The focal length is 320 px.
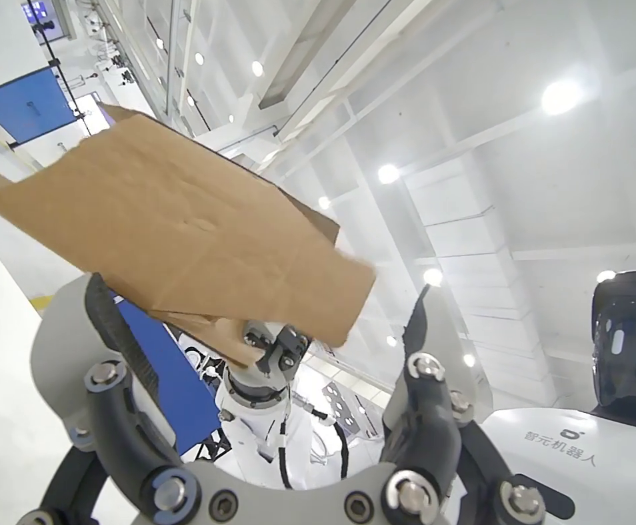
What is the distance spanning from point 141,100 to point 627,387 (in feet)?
24.20

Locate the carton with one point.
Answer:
[188,237]

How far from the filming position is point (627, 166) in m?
2.62

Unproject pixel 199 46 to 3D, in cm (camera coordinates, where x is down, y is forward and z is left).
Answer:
(-376.3, 548.9, 206.2)

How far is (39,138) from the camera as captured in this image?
408.3 cm

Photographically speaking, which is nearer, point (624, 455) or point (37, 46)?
point (624, 455)

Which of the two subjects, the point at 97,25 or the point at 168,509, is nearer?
the point at 168,509

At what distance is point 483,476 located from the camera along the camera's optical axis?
0.243ft

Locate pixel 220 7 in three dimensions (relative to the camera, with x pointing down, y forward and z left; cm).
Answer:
(-375.0, 464.2, 142.4)

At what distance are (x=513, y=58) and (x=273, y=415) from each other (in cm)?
356.2

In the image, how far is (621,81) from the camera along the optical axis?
7.775 feet

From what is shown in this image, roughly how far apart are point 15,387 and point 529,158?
3827mm

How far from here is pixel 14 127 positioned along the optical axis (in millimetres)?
3544

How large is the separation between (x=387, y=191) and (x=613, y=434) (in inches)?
175.68

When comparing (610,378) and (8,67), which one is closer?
(610,378)

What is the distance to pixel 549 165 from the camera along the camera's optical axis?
9.982ft

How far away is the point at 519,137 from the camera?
3.11 meters

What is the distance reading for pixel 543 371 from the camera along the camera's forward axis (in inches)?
163.47
